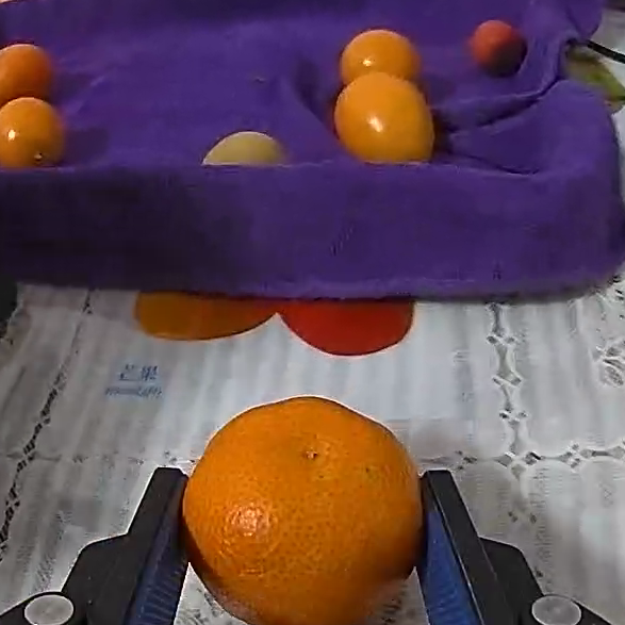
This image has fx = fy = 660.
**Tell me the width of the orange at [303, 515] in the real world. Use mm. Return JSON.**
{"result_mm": 39}

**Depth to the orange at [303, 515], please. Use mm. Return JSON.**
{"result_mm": 96}

